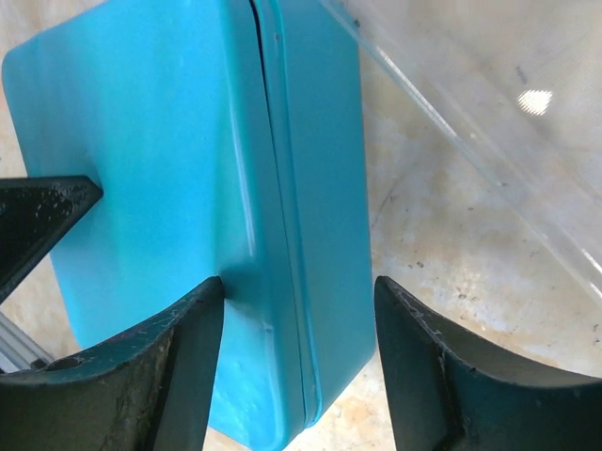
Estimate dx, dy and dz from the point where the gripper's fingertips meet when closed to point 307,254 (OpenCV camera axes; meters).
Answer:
(0.002, -0.011, 0.000)

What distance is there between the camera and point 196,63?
0.13m

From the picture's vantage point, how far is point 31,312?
47.2 cm

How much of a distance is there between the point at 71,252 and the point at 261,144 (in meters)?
0.15

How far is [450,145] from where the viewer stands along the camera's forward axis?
16.0 centimetres

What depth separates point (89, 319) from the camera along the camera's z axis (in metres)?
0.23

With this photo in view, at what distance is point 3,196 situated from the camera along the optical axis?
0.17 meters

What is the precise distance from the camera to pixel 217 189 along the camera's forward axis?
0.449 feet

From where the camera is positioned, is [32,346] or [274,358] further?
[32,346]

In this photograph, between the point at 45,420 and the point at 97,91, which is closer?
the point at 45,420

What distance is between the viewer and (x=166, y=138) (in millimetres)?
148

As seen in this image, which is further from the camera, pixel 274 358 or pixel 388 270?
pixel 388 270

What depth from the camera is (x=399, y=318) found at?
0.11 m

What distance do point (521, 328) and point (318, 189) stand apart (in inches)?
3.98

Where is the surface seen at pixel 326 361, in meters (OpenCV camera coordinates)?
(0.011, 0.055, 0.165)

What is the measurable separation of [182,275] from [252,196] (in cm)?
5.3

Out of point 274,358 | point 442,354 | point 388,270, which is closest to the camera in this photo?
point 442,354

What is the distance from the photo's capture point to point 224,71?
0.12 meters

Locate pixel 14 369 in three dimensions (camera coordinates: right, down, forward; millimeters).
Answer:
(-374, 189, 534)

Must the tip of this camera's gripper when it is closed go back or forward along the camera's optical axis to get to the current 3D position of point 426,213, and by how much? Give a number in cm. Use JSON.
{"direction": "forward", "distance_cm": 2.4}

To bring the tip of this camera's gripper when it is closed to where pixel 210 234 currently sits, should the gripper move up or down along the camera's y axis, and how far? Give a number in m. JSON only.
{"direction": "up", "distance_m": 0.018}

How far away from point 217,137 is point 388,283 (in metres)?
0.07

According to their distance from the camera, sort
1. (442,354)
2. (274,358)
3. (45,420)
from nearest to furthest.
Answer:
(45,420) < (442,354) < (274,358)

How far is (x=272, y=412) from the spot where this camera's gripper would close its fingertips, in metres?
0.05

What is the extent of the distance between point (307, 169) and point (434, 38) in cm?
7.1

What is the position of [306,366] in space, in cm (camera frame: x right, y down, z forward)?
(0.2, 5.5, 15.6)

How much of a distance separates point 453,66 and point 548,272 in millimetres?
86
